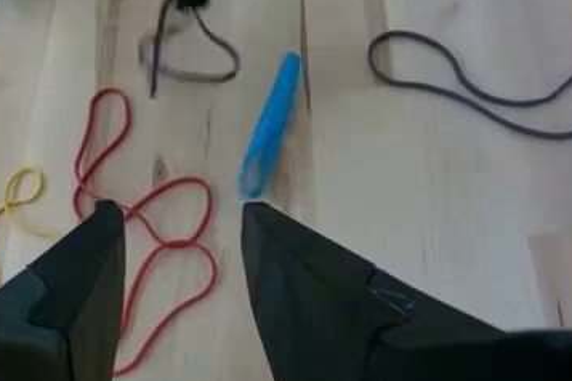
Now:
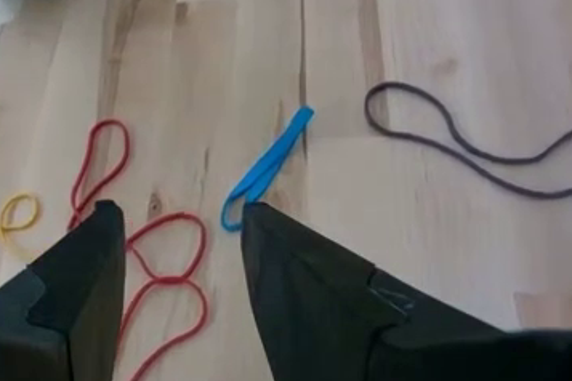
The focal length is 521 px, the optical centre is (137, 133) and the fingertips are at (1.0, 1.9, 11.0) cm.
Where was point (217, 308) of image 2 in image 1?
[227, 269]
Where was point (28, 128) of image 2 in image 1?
[27, 102]
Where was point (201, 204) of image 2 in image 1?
[205, 167]
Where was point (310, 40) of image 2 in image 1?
out of view
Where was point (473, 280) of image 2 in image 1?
[485, 226]
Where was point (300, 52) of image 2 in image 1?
[300, 7]
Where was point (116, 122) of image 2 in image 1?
[115, 90]
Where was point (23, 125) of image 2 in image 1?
[22, 99]
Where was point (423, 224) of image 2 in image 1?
[433, 174]
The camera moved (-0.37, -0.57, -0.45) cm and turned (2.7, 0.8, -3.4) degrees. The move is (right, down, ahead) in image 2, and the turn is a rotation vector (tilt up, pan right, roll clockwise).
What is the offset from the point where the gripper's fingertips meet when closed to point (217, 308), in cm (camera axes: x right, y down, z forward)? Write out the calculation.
Same point in image 1: (227, 269)
Lens distortion: small
With the camera's turn undone = (227, 269) rotated by (-2.7, -0.8, 3.4) degrees = (212, 300)
Parallax in y = 300 - 308 = -8 px, too small to triangulate
Depth ≈ 26.3 cm
Right of the camera = (x - centre x) * depth / focal length = (217 - 137) * 26.3 / 521 = 4.0 cm
Down from the camera = (y - centre y) * depth / focal length = (308 - 133) * 26.3 / 521 = 8.8 cm
From the fingertips = (right, down, depth) - fingertips = (4.0, 8.8, 26.3) - (1.0, 1.9, 11.0) = (3.0, 6.9, 15.3) cm
Between the fingers? no
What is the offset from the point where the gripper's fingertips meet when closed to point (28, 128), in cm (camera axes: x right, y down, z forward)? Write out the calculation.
Same point in image 1: (27, 102)
Lens distortion: small
With the camera's turn undone = (27, 102) rotated by (-2.7, -0.8, 3.4) degrees = (21, 120)
Parallax in y = 120 - 128 = -8 px, too small to triangulate
Depth ≈ 35.7 cm
Right of the camera = (x - centre x) * depth / focal length = (28 - 137) * 35.7 / 521 = -7.5 cm
Down from the camera = (y - centre y) * depth / focal length = (128 - 133) * 35.7 / 521 = -0.3 cm
From the fingertips = (right, down, depth) - fingertips = (-7.5, -0.3, 35.7) - (1.0, 1.9, 11.0) = (-8.5, -2.2, 24.7) cm
Between the fingers? no
